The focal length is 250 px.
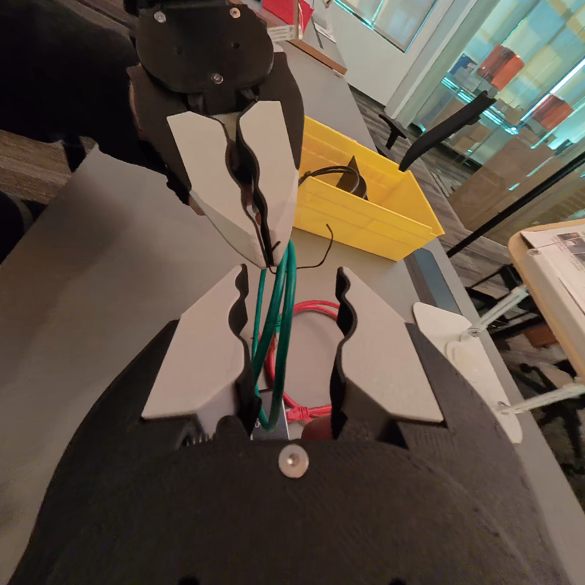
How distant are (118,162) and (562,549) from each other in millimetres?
783

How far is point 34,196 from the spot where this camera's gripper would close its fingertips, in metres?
1.443

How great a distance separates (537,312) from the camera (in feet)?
5.444

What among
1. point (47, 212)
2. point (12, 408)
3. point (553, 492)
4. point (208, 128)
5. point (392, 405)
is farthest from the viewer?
point (553, 492)

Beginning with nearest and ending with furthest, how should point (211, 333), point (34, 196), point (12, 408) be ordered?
point (211, 333) < point (12, 408) < point (34, 196)

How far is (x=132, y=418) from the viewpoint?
6.0 cm

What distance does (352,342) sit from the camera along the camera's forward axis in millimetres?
83

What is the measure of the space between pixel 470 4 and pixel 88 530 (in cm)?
569.1

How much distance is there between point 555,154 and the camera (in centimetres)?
232.6

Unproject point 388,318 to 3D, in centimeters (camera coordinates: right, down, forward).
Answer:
(3.7, 1.0, 9.4)

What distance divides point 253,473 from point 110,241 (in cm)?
32.1

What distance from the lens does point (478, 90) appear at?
12.913 ft

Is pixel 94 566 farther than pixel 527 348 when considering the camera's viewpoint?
No

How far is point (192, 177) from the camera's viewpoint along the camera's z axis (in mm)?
129

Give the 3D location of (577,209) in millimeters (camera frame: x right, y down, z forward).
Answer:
(3284, -956, 2825)

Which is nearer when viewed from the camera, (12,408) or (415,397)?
(415,397)

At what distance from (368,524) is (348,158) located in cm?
59.5

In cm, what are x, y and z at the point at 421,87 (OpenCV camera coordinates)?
(215.0, -341.8, 410.0)

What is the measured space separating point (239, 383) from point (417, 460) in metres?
0.046

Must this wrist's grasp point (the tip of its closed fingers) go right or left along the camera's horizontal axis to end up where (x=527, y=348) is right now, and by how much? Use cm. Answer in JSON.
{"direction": "right", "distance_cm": 197.6}

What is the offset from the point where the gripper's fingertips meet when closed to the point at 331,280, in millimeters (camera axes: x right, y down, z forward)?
(64, -6, 254)

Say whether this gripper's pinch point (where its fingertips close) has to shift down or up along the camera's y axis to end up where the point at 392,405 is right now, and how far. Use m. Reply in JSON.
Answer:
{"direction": "down", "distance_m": 0.044}

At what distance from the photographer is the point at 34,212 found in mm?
315

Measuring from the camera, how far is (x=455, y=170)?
438.1 centimetres

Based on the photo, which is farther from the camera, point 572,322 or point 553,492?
point 553,492

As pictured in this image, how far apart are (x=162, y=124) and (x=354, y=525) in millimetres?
174

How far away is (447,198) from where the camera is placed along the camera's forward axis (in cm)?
336.9
